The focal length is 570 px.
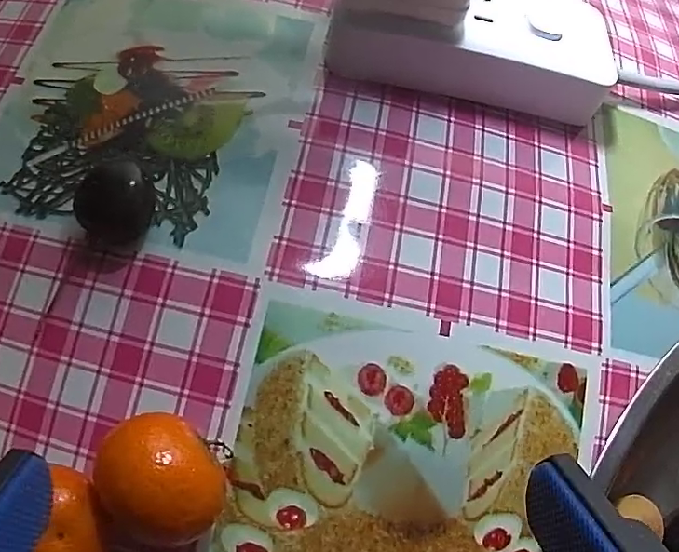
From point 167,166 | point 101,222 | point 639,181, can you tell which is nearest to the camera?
point 101,222

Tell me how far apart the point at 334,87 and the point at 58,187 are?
11.0 centimetres

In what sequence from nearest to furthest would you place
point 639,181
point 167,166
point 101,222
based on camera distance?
point 101,222, point 167,166, point 639,181

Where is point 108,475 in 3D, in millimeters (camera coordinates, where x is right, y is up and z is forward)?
(-56, -49, 127)

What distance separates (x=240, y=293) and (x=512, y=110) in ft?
0.440

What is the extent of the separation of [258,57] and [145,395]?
0.444 ft

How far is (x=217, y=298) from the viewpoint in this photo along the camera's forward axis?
0.579 feet

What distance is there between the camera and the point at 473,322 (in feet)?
0.607

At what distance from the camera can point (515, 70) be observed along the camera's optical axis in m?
0.198

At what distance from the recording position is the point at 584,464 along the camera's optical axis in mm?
173

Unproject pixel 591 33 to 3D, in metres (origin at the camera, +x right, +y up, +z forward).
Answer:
(0.105, 0.099, 0.204)

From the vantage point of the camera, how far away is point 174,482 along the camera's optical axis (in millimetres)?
127

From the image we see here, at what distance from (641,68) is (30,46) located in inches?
11.09

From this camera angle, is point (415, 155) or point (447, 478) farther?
point (415, 155)

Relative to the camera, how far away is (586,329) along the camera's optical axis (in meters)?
0.190

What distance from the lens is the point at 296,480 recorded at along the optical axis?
0.161m

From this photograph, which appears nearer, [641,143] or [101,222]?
[101,222]

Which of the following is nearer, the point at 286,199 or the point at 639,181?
the point at 286,199

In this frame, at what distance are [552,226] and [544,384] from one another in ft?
0.196

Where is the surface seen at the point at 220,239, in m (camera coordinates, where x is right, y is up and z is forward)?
(-0.039, 0.012, 0.184)

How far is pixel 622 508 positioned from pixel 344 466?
0.089m

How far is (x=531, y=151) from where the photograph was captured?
21.4cm

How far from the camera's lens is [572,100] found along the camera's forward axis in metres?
0.207
